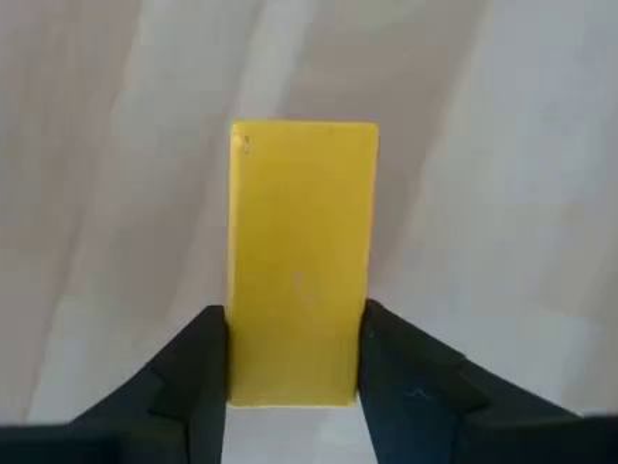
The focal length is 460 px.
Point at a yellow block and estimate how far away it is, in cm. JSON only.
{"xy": [303, 164], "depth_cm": 9.2}
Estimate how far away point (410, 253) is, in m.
0.138
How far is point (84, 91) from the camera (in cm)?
12.9
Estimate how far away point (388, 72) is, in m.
0.131
